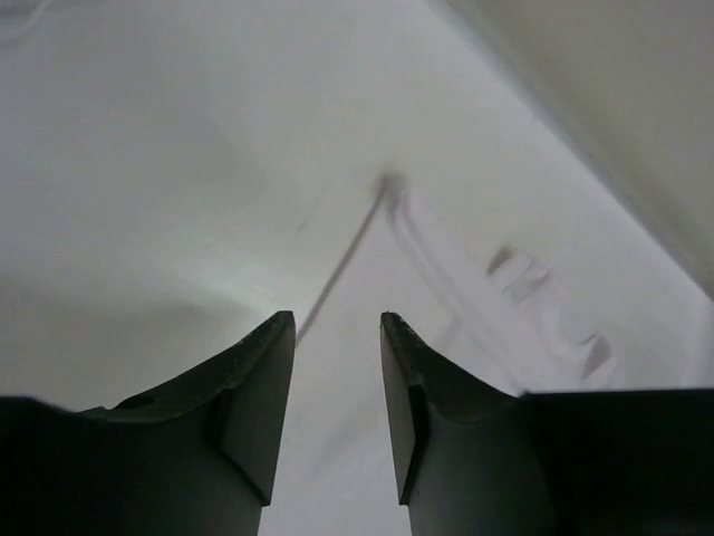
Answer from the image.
Input: Need depth of the surface at (125, 192) from the camera. Answer in millimetres. Return JSON.
Output: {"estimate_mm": 189}
Input: camera to the surface at (92, 493) distance pls
Answer in millimetres. Return JSON.
Output: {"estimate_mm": 42}
Input: Depth comparison between the surface at (382, 194) and the surface at (414, 436): which is farther? Return JSON.
Output: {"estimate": "surface at (382, 194)"}
Input: Please estimate how far the surface at (379, 65) lies from the surface at (92, 493). Answer in millimetres. Return JSON.
Output: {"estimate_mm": 272}
